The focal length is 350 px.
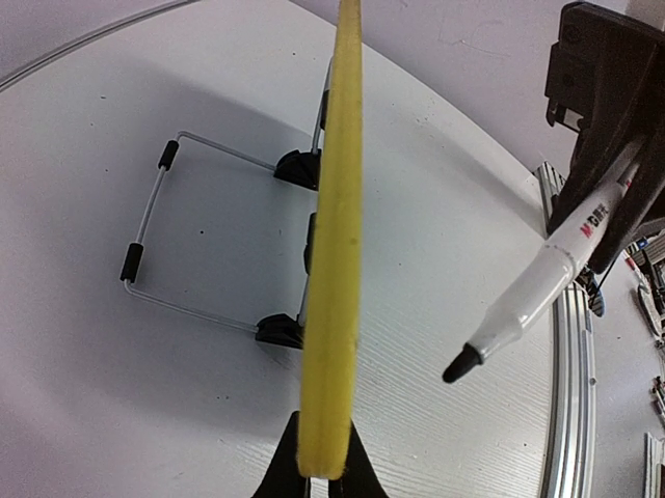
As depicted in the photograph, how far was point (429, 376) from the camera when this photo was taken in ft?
0.939

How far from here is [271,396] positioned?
224 mm

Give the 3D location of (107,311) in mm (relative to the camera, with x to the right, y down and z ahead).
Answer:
(-144, 46, 203)

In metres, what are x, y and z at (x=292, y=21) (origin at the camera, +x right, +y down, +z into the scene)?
(-0.054, -0.383, 0.528)

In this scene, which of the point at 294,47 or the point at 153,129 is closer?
the point at 153,129

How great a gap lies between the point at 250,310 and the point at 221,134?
0.179 meters

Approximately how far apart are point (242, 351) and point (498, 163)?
545mm

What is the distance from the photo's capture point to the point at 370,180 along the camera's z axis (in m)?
0.383

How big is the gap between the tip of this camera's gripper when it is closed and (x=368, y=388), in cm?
17.8

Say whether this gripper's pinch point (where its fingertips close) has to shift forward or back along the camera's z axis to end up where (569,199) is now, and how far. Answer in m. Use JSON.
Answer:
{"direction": "back", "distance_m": 0.020}

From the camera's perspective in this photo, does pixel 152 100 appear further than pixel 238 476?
Yes

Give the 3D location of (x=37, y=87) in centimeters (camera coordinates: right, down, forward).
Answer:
(-29.2, -15.8, 25.5)

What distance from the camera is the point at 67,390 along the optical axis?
166mm

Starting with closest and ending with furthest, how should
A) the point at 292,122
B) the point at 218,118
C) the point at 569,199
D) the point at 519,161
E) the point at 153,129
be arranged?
the point at 569,199 → the point at 153,129 → the point at 218,118 → the point at 292,122 → the point at 519,161

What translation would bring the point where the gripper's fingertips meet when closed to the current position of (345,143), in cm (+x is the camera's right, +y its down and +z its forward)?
(0.4, -7.0, -3.2)

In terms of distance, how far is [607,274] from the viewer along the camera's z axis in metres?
0.572

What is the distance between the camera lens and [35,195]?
0.697 ft

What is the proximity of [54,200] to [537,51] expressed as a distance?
73.8 cm

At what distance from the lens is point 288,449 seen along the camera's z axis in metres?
0.075

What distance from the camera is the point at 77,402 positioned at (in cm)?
16.6

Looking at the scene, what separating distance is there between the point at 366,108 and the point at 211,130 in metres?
0.230

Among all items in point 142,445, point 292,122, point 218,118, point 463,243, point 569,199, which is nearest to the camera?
point 569,199

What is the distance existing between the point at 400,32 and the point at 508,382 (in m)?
0.612

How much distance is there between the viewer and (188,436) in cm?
18.8

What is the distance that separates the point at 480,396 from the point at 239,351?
0.233 meters

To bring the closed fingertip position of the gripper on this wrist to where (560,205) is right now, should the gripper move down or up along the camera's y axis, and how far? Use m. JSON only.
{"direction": "up", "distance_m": 0.061}

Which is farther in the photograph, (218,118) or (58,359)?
(218,118)
